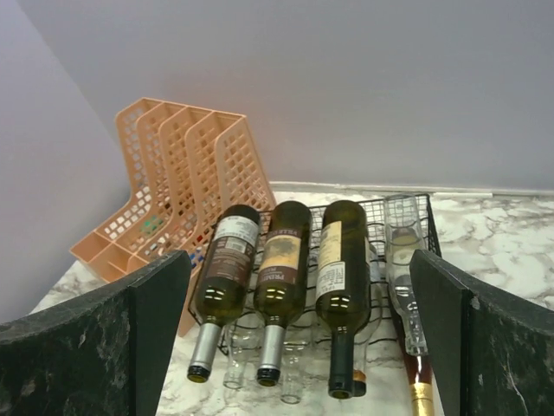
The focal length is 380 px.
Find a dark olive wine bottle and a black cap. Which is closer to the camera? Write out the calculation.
Dark olive wine bottle: pixel (219, 298), depth ≈ 51.5 cm
Black cap: pixel (267, 374), depth ≈ 44.0 cm
Depths: 44.0 < 51.5
Answer: black cap
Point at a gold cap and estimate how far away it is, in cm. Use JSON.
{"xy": [421, 389], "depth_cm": 48.8}
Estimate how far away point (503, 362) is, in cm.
7.8
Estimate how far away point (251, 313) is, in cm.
68.7
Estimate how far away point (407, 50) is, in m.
0.66
